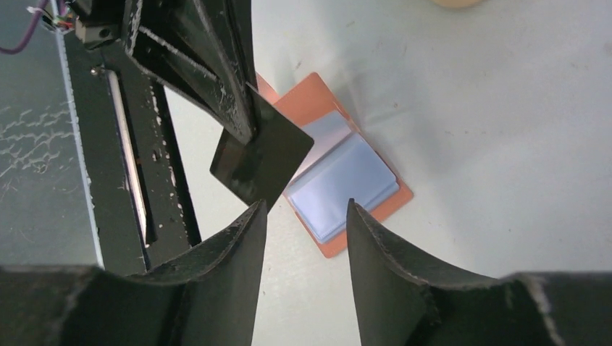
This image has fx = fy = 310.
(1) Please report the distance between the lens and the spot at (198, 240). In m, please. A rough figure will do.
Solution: The camera is 0.35 metres from the spot at (198, 240).
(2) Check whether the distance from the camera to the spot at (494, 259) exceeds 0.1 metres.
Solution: yep
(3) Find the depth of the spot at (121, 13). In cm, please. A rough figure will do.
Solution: About 16 centimetres.
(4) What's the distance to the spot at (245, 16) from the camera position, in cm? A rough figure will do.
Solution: Approximately 16 centimetres.
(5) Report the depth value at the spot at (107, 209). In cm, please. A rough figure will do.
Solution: About 38 centimetres from the camera.
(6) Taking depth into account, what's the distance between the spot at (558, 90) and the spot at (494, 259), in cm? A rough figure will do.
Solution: Somewhere around 16 centimetres.
